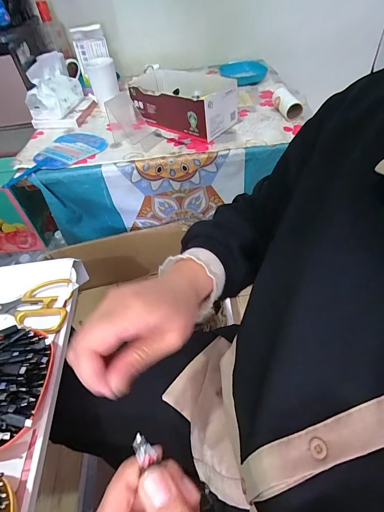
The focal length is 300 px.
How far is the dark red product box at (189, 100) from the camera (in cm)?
73.4
